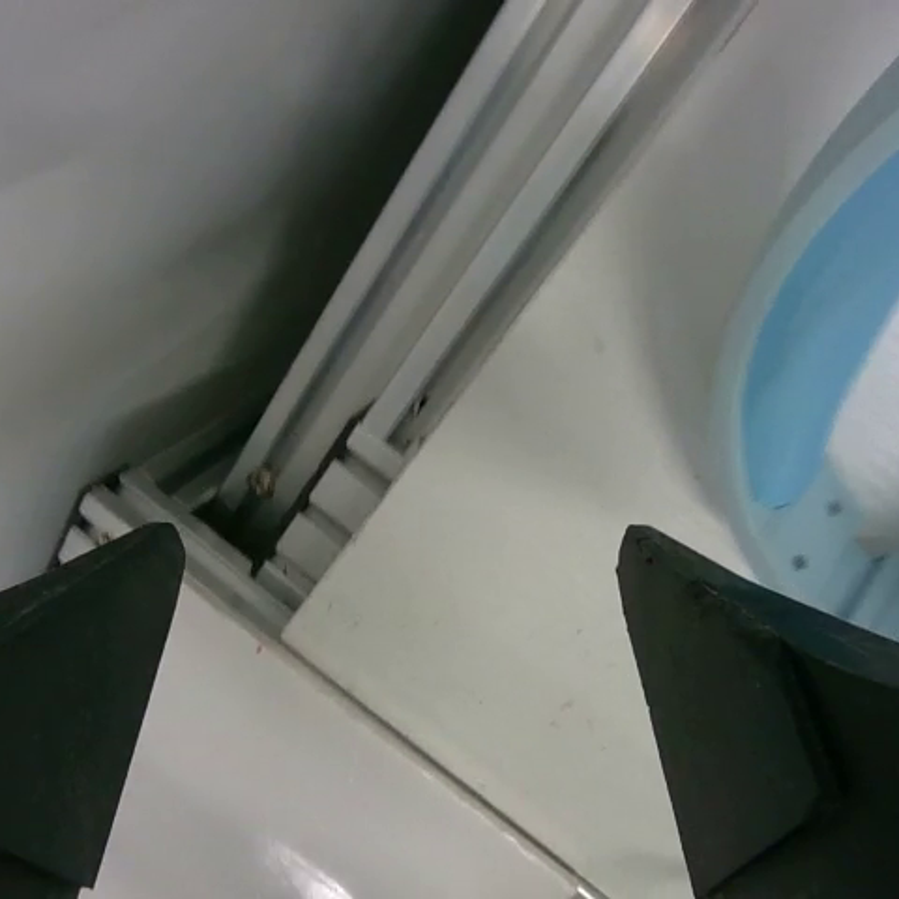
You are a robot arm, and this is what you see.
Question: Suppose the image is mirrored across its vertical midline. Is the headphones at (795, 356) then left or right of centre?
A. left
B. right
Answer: A

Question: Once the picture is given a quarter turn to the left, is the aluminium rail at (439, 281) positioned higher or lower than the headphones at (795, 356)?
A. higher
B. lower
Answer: B

